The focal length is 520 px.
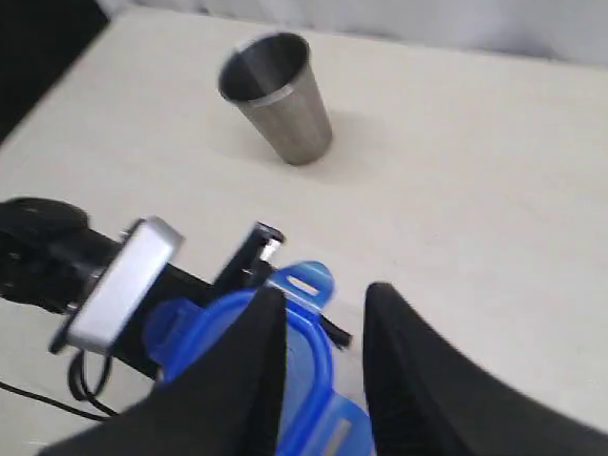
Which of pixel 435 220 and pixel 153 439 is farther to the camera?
pixel 435 220

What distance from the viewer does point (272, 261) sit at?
49.0 cm

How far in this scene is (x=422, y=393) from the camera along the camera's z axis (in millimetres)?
72

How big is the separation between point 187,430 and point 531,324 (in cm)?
38.4

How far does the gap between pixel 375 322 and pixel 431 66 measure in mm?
497

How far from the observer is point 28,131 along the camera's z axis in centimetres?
71.5

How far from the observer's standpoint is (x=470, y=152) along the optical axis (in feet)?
1.57

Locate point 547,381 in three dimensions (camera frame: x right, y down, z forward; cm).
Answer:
(17.2, 10.8, 37.6)

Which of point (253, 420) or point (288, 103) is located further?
point (288, 103)

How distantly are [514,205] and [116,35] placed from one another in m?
0.63

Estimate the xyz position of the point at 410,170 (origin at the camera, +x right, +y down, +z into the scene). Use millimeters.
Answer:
(101, -55, 490)

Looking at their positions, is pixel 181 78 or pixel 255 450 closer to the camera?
pixel 255 450

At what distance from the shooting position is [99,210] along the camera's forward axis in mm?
594

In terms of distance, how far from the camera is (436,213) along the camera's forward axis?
460 mm

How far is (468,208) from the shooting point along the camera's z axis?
45.3 cm

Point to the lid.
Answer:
[309, 370]

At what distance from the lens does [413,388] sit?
7.4 cm

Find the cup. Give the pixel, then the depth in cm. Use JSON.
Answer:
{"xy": [280, 97], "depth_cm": 43.2}

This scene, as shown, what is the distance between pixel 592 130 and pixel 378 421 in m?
0.44
